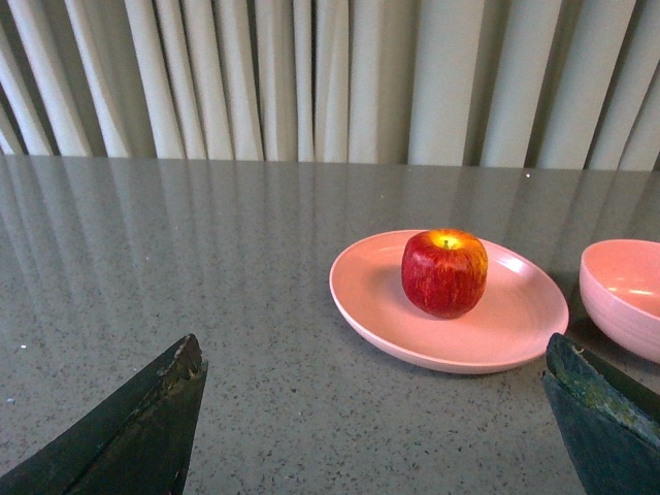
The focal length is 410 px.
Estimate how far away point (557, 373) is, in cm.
9.2
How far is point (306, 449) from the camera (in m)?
0.244
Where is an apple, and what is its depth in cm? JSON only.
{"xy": [443, 272], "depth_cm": 31.0}
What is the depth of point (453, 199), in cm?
60.3
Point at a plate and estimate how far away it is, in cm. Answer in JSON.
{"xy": [382, 299], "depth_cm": 36.8}
